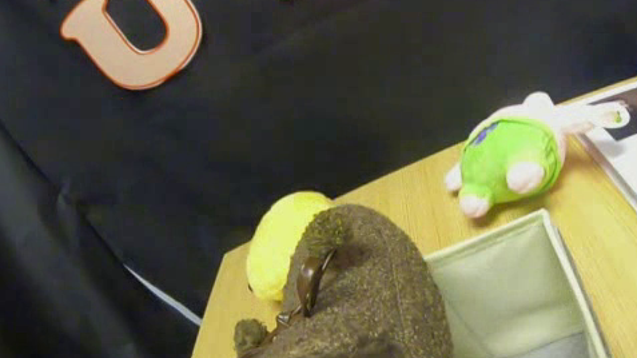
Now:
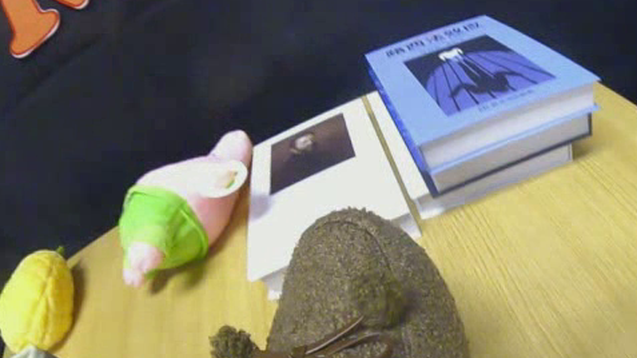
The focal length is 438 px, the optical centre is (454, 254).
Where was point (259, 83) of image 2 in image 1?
[540, 56]
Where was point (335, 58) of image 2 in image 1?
[595, 44]
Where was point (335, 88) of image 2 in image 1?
[597, 70]
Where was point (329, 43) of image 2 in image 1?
[593, 30]
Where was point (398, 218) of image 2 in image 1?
out of view
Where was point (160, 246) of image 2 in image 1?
[541, 169]
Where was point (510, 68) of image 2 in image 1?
out of view
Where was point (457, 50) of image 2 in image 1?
out of view
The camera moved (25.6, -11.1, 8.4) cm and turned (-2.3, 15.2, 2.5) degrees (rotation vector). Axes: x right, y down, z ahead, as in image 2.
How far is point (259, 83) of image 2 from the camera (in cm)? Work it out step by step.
Same point in image 1: (540, 56)
Lens distortion: too large to triangulate
Estimated depth ≈ 59.9 cm
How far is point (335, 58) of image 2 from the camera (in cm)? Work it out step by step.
Same point in image 1: (595, 44)
Lens distortion: too large to triangulate
Estimated depth ≈ 61.6 cm
